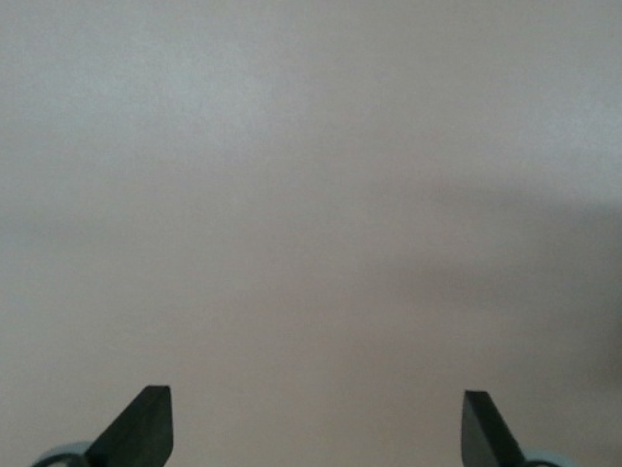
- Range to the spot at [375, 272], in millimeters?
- The spot at [375, 272] sits about 565 millimeters away.
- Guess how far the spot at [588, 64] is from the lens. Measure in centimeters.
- It's about 50.7 centimeters away.
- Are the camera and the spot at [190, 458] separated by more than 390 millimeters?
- yes
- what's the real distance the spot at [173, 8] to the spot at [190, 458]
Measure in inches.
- Estimated: 20.8 inches.
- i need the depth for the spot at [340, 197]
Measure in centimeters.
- It's roughly 55.4 centimeters from the lens.
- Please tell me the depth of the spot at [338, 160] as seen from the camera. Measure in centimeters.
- Its depth is about 54.7 centimeters.
